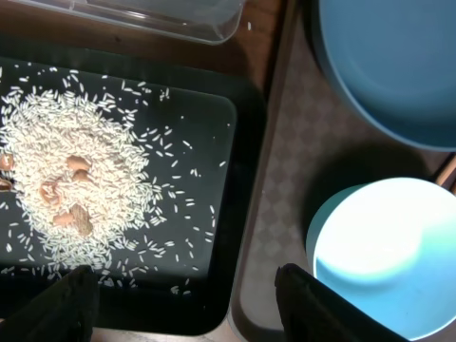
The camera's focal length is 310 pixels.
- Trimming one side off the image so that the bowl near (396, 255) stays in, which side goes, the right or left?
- left
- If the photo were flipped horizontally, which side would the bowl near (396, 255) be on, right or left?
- left
